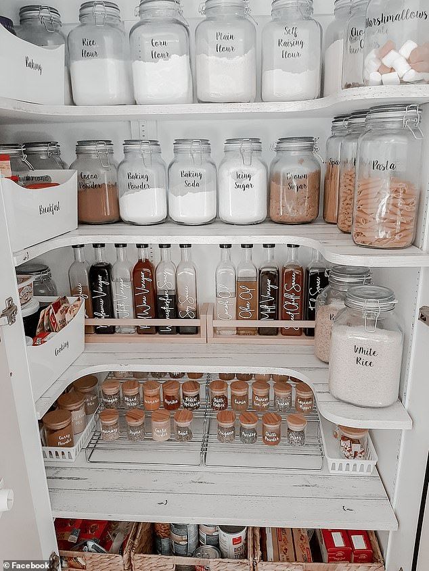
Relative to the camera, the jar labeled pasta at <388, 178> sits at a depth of 133.7 cm.
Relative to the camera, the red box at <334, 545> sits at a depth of 157.0 cm.
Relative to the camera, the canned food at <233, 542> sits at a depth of 159.0 cm.
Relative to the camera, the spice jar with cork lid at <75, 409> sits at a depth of 170.6 cm.
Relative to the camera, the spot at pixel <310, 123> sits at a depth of 165.8 cm.
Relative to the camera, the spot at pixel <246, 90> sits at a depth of 145.8 cm.
